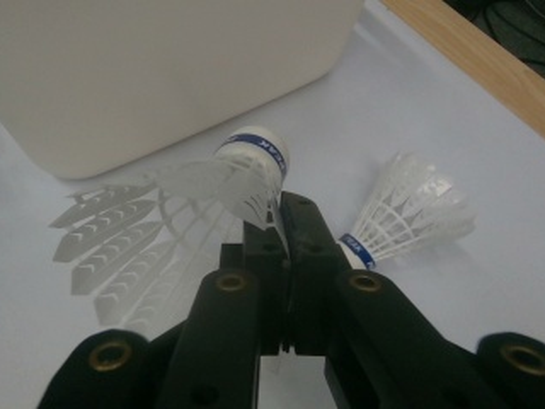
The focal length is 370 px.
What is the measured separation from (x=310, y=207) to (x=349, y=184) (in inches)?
6.22

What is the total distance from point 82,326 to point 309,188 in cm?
16.3

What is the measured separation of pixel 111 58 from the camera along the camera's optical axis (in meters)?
0.16

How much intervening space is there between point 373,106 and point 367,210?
4.66 inches

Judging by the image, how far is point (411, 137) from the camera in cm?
29.5

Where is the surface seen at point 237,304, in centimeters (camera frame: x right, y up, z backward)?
(-0.6, -1.8, -6.6)

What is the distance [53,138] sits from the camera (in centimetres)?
18.2

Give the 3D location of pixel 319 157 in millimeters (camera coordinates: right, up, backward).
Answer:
(33, 34, -271)

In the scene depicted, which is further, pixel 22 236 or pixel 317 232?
pixel 22 236

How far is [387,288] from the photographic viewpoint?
0.239 feet

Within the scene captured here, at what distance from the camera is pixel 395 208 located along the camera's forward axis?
0.699ft

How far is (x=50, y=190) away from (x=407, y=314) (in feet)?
0.76

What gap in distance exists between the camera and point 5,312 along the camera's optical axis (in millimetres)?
188

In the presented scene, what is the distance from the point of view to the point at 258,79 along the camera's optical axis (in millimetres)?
241

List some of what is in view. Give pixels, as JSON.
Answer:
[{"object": "shuttlecock", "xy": [242, 176]}]

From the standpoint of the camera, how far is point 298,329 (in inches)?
3.13

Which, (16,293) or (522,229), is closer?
(16,293)

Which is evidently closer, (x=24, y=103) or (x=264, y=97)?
(x=24, y=103)
